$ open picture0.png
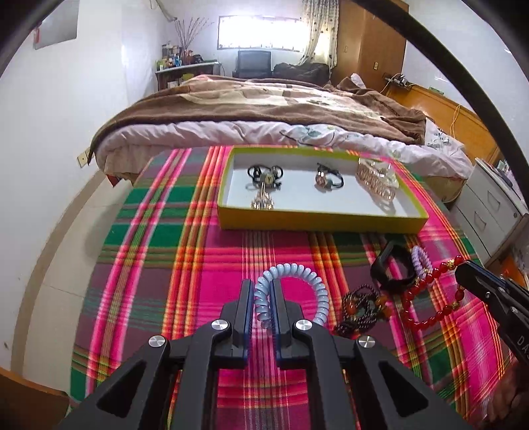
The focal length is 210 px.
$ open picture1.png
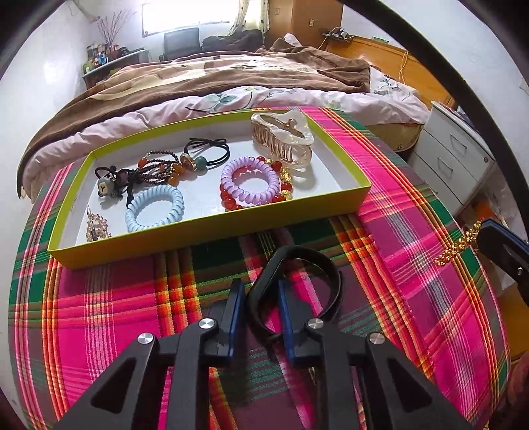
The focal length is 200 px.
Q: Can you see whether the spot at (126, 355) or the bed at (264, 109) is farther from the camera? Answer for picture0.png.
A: the bed at (264, 109)
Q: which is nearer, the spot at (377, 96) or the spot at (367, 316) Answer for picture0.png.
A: the spot at (367, 316)
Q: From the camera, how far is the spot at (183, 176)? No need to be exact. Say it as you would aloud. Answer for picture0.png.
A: thirty centimetres
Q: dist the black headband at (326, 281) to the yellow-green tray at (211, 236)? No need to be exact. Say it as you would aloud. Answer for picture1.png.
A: nine centimetres
